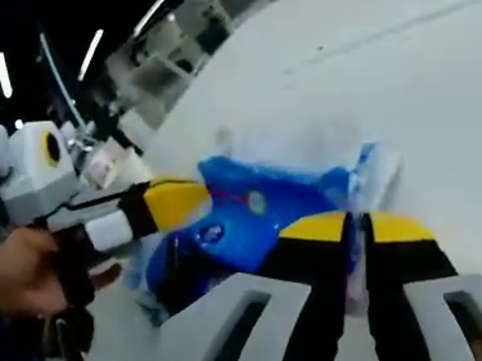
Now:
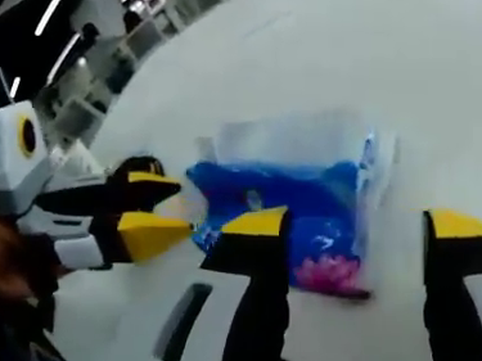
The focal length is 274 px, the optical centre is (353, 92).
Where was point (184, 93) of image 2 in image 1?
[315, 104]
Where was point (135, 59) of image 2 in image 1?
[228, 20]
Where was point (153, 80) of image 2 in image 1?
[252, 57]
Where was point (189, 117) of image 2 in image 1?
hidden
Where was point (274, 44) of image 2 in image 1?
out of view
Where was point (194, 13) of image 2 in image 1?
out of view
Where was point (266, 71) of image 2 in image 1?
out of view
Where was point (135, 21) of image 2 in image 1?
out of view
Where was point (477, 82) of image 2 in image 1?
out of view
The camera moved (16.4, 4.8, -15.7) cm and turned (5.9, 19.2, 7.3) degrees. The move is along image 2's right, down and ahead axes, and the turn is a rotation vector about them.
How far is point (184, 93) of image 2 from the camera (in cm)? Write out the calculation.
Same point in image 1: (315, 104)
Lens distortion: too large to triangulate
Depth by eye ~ 39.8 cm
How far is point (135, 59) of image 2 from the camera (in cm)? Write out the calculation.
Same point in image 1: (228, 20)
Lens distortion: too large to triangulate
Depth by eye ~ 220.5 cm
